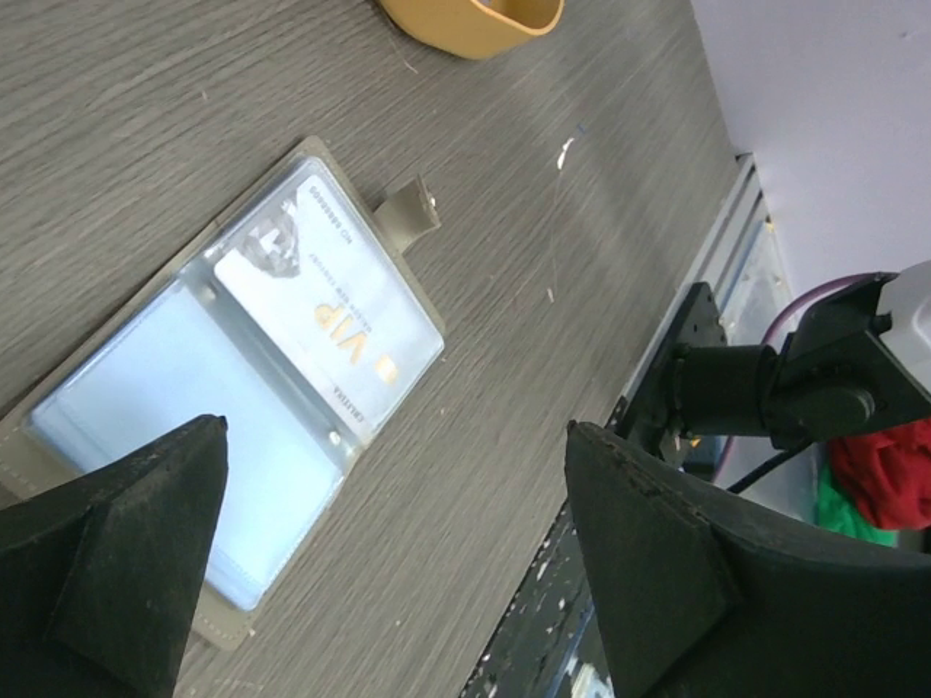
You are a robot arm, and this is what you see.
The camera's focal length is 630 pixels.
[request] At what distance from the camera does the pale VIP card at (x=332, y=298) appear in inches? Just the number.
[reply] 9.1
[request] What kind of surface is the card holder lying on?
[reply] It is lying on a flat grey-brown surface with a wood-grain look.
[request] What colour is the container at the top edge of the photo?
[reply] Yellow-orange.
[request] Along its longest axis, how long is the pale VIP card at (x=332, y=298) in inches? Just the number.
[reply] 3.6
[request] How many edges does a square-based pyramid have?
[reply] A square-based pyramid has eight edges.
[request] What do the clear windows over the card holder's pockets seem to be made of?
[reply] They seem to be made of clear plastic.
